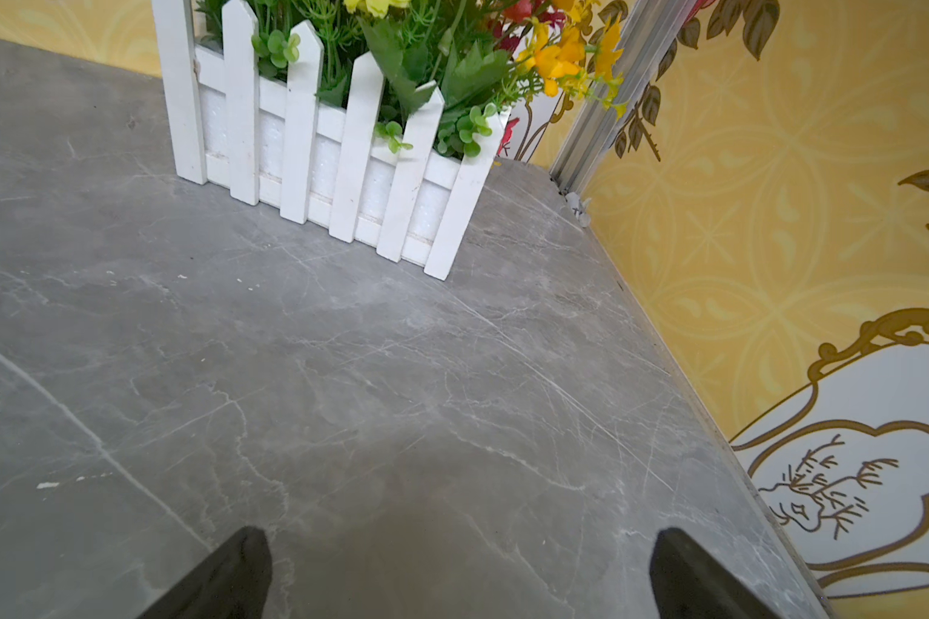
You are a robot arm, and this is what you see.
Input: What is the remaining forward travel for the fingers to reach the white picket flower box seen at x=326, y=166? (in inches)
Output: 9.0 in
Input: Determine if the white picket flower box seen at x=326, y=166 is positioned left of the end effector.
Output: Yes
